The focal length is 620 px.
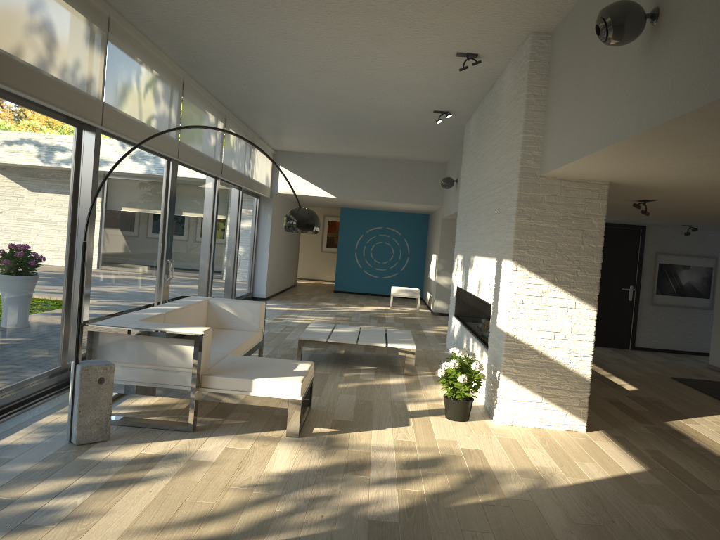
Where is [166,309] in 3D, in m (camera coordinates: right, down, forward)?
(-1.61, 0.39, 5.18)

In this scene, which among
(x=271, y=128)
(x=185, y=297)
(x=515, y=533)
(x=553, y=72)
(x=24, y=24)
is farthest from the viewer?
(x=271, y=128)

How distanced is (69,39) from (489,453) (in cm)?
408

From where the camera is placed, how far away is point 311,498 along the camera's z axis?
3200mm

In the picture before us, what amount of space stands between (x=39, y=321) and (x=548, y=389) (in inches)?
153

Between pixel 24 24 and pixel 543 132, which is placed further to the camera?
pixel 543 132

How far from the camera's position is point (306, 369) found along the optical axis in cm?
458

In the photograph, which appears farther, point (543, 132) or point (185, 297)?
point (185, 297)

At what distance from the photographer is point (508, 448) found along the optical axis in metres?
4.30

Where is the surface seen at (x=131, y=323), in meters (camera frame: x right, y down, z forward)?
(-1.56, 0.42, 4.26)

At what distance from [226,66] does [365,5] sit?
8.00 feet

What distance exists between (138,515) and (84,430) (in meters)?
1.05

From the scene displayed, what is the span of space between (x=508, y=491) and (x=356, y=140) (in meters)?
7.82

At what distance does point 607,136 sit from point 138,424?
338 centimetres

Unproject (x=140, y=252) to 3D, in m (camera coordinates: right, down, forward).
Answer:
(-2.18, -0.10, 6.22)

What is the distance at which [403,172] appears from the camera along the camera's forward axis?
1251 cm

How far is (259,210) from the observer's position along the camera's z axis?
12.6 meters

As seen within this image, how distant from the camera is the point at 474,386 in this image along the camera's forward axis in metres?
4.82

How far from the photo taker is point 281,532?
2809 millimetres

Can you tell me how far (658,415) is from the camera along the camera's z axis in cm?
561

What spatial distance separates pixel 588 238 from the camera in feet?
15.8

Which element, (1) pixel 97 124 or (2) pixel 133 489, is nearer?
(2) pixel 133 489

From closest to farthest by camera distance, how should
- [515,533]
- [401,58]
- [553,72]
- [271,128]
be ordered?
1. [515,533]
2. [553,72]
3. [401,58]
4. [271,128]
